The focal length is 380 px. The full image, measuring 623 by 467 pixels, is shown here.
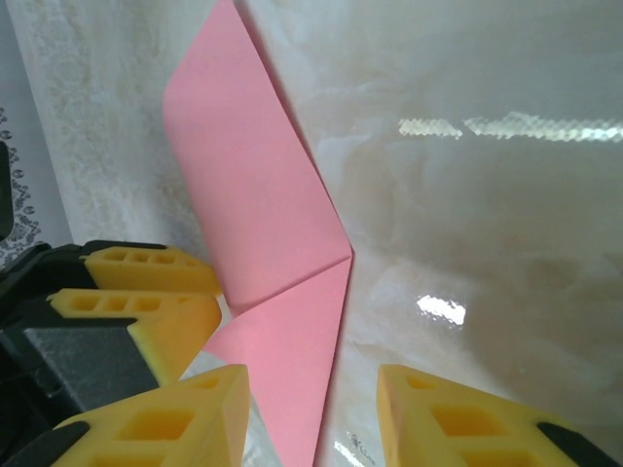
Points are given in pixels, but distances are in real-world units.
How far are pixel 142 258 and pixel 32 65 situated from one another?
44.0 centimetres

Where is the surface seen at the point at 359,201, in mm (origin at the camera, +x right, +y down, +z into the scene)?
(14, -10, 109)

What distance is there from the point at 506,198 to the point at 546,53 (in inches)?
1.07

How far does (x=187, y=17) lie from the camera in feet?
0.506

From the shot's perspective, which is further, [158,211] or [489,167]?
[158,211]

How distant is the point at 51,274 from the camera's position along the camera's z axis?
0.166 m

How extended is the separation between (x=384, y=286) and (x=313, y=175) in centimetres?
4.0

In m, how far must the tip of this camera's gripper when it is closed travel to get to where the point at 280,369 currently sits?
0.081

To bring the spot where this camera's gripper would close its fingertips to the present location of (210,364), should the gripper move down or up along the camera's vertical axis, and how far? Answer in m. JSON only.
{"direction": "down", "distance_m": 0.046}

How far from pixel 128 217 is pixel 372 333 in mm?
252

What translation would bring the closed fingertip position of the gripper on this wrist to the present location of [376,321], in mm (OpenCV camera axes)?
(19, -10, 23)

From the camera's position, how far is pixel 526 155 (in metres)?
0.073

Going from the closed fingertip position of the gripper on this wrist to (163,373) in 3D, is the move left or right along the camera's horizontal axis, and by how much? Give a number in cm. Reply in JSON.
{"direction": "left", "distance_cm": 5.4}

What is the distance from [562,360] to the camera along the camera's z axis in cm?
7.8

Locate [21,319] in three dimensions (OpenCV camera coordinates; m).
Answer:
(-0.101, 0.028, 0.131)

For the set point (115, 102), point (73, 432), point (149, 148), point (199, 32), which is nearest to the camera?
point (73, 432)

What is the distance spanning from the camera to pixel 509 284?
8.2cm

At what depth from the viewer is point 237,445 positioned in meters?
0.081

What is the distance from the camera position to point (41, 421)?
0.457 ft

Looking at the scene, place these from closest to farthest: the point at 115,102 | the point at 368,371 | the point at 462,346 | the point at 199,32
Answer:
1. the point at 462,346
2. the point at 368,371
3. the point at 199,32
4. the point at 115,102

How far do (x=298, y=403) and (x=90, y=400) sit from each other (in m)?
0.081

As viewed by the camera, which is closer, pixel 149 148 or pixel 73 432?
pixel 73 432

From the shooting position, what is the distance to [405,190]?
0.316ft

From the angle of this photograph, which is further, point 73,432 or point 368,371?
point 368,371

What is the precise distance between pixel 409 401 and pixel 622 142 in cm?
5.7

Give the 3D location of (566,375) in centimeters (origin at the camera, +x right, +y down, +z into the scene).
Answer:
(5.2, 2.8, 7.8)

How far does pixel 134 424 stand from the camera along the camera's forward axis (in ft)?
0.220
